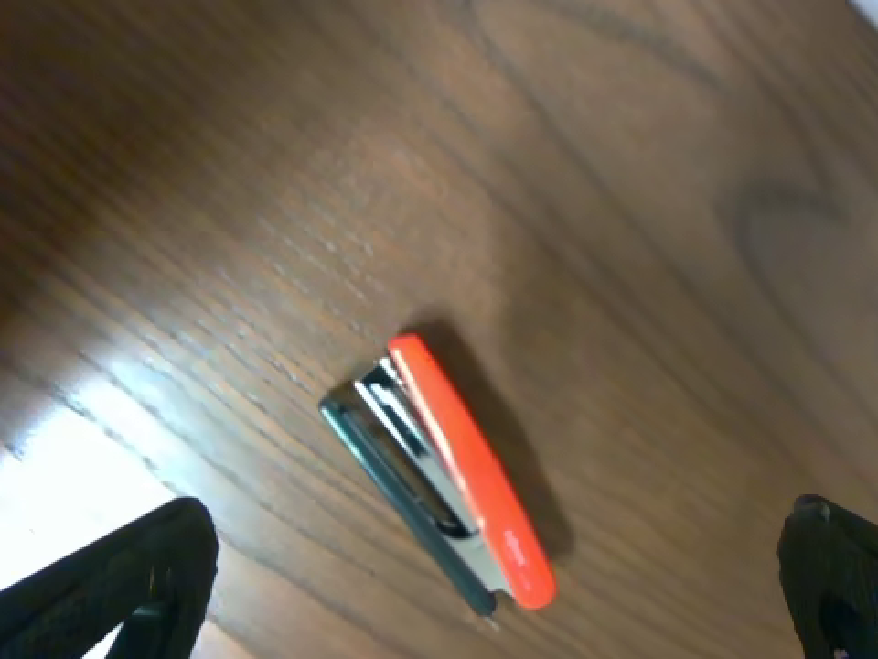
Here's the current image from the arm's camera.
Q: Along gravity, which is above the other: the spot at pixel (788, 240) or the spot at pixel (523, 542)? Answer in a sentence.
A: It's the spot at pixel (523, 542).
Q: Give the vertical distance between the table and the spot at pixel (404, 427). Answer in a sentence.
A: It's 0.7 inches up.
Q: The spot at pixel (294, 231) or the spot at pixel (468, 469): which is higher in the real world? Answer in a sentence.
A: The spot at pixel (468, 469) is higher.
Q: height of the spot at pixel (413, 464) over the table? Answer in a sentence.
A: Its height is 0.6 inches.
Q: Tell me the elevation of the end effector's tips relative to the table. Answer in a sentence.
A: The tips are 4.8 inches up.
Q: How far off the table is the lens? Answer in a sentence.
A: The camera is at 8.3 inches.
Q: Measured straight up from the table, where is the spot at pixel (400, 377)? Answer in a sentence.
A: Its height is 0.7 inches.
